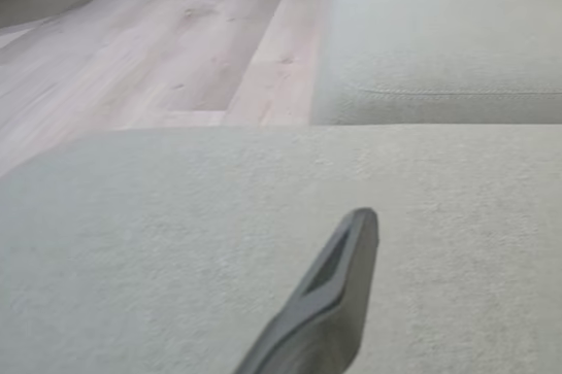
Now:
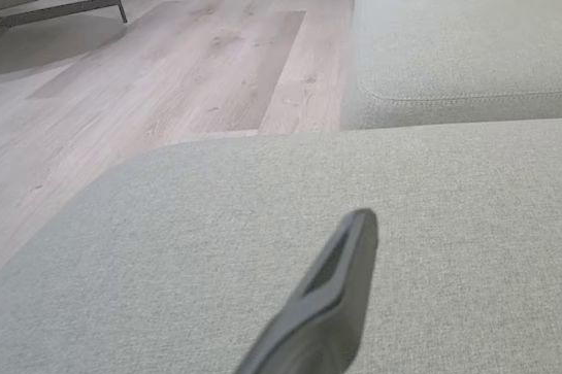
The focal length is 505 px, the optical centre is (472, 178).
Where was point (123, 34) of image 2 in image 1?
[88, 0]
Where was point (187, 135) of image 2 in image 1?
[148, 113]
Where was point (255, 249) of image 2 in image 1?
[182, 277]
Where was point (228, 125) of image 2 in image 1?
[194, 104]
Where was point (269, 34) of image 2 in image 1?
[246, 9]
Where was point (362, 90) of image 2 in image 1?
[336, 78]
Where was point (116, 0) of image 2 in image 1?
out of view
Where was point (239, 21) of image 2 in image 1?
out of view
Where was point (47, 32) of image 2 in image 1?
out of view
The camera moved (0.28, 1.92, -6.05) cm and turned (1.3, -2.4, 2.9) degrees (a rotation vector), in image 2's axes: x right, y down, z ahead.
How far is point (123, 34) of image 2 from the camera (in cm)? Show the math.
Match in image 1: (88, 0)
Lens distortion: too large to triangulate
Depth by eye ≈ 198.8 cm
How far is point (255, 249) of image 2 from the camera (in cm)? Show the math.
Match in image 1: (182, 277)
Lens distortion: small
Corrected for the turn = (182, 277) rotated by (-1.3, 2.4, -2.9) degrees = (214, 300)
Parallax in y = 300 - 249 = 51 px
Pixels from centre = 300 - 178 = 122 px
Depth = (focal length * move down - pixels from centre * move ahead) / parallax = (505 * 1.92 - 122 * (-6.05)) / 51 = (969.6 - (-738.1)) / 51 = 1707.7 / 51 = 33.5 cm
